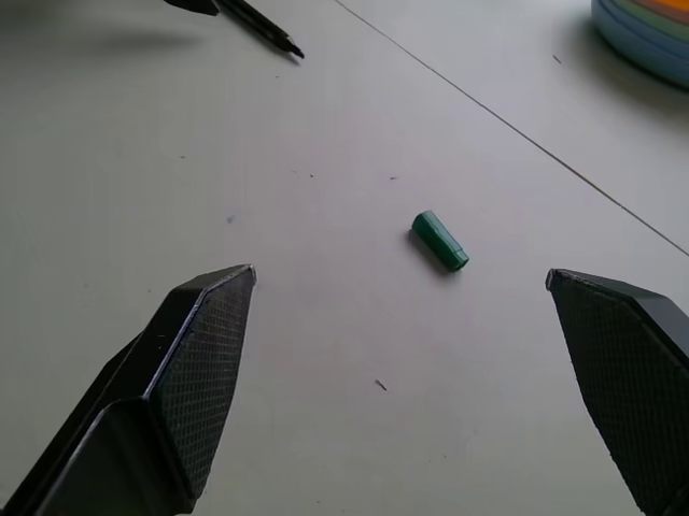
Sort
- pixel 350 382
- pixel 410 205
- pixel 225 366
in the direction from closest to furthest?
pixel 225 366, pixel 350 382, pixel 410 205

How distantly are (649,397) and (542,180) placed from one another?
0.216 meters

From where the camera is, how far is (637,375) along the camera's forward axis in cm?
6.9

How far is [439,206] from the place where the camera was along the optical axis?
22.8 cm

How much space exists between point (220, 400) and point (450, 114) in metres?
0.257

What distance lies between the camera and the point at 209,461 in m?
0.071

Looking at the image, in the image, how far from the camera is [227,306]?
0.084 meters

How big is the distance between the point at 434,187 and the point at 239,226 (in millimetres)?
109

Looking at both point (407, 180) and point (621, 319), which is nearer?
point (621, 319)

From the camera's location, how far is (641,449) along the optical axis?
0.068 metres

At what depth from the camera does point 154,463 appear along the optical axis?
6.3 centimetres

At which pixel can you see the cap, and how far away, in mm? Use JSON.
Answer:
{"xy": [439, 240], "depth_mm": 206}

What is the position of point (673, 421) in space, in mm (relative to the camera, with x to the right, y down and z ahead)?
(50, 24, 62)

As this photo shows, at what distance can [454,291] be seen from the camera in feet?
0.649

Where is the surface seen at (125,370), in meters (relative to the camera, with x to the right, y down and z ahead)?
(-0.030, 0.016, 0.060)

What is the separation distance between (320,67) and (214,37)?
0.073 metres

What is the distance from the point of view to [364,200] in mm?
222

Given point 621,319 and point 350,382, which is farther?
point 350,382
